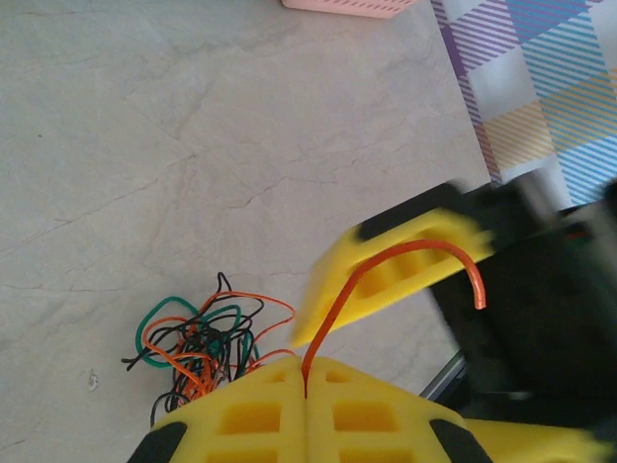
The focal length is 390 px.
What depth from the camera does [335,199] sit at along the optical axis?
0.370 m

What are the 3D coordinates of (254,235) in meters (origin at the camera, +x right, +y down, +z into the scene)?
(-0.042, 0.003, 0.302)

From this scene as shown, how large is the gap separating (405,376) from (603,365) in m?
0.291

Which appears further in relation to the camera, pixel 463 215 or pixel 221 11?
pixel 221 11

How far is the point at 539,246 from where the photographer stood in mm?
121

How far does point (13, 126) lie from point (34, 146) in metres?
0.014

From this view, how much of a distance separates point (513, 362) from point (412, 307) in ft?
0.904

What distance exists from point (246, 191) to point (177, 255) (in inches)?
3.04

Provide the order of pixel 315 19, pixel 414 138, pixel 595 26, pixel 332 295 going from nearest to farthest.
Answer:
pixel 332 295 → pixel 315 19 → pixel 414 138 → pixel 595 26

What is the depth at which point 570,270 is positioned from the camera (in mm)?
116

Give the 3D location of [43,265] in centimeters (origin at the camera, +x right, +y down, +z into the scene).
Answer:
(-14.6, 1.9, 20.9)

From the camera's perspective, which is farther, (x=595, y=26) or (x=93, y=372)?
(x=595, y=26)

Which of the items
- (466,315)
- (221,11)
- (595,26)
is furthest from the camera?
(595,26)

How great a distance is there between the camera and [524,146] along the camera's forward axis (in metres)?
0.629

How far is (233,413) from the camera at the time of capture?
0.070 m

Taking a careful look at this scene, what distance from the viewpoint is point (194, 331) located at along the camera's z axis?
249 millimetres

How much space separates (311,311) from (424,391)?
0.339 m

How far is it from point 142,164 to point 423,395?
341 mm

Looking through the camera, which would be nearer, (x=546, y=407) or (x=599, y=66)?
(x=546, y=407)

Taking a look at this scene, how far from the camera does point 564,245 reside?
119 millimetres

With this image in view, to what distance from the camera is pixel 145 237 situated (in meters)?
0.248

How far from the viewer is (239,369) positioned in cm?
26.3

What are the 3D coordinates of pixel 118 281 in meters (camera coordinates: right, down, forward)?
(-0.115, 0.030, 0.233)
